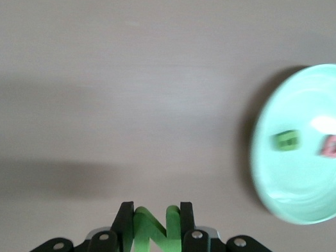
As seen in the photo, which lies farther from the camera: the point at 84,92 or the pale green plate at 299,188? Answer in a sentence.
The pale green plate at 299,188, it's more distant.

Is it the case that the point at 80,234 lies farther from the camera than the point at 265,216?
Nope

What's the distance from my viewpoint to the point at 312,180? I need it in centimeters. Answer in a sentence.
The depth is 32.3 cm.

which one is more distant the point at 9,202 or the point at 274,81
Answer in a sentence.
The point at 274,81, it's more distant.

